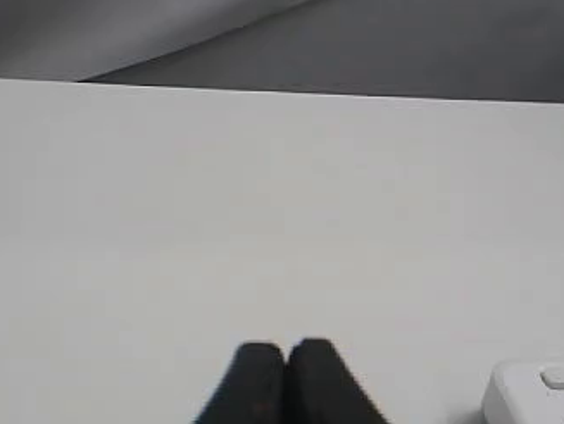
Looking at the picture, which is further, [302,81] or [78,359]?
[302,81]

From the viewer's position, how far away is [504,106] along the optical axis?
0.720 metres

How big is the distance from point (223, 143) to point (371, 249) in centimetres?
15.5

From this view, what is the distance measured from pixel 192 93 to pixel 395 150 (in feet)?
0.559

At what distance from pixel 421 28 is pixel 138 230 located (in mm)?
573

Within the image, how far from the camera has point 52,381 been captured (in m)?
0.384

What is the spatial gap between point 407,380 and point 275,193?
7.18 inches

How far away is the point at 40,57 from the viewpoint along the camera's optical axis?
895mm

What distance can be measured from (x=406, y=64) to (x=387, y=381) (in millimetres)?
641

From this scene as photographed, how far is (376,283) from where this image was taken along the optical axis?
1.561 feet

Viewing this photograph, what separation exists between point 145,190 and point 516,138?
0.987 feet

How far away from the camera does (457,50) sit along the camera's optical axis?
3.251 feet

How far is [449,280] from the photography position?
48.7 cm

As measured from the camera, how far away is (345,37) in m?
0.954

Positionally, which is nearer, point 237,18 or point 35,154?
point 35,154

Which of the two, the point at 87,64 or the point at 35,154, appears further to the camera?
the point at 87,64

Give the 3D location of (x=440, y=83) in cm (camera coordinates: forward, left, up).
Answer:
(101.1, -18.9, 15.3)

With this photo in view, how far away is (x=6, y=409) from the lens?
1.203 feet

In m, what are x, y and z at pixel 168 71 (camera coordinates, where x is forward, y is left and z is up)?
(0.935, 0.126, 0.155)

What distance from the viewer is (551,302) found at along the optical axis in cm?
47.7

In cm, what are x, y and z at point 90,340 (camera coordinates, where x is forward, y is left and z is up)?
(41.0, 9.2, -6.2)

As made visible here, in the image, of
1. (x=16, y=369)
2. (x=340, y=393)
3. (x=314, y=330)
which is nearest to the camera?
(x=340, y=393)

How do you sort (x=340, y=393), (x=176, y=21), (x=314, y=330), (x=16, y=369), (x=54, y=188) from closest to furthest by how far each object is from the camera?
1. (x=340, y=393)
2. (x=16, y=369)
3. (x=314, y=330)
4. (x=54, y=188)
5. (x=176, y=21)
